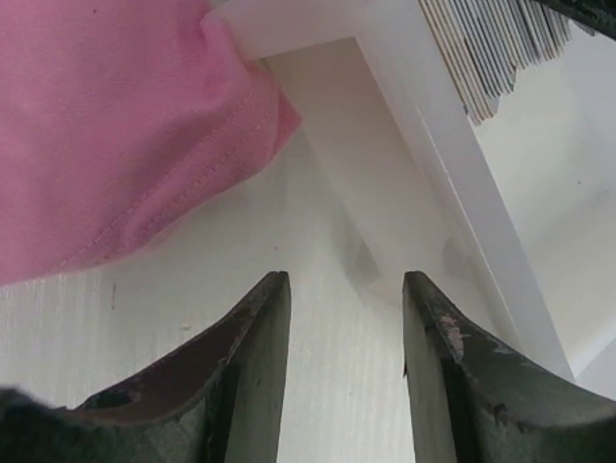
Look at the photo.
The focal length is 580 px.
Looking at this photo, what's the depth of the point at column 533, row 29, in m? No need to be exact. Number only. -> 0.12
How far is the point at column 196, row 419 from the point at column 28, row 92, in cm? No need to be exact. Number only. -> 10
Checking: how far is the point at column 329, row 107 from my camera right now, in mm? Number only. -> 151
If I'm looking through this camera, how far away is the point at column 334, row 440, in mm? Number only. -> 194
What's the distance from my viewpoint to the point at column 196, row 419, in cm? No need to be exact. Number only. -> 7
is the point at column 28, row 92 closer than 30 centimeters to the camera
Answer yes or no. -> yes
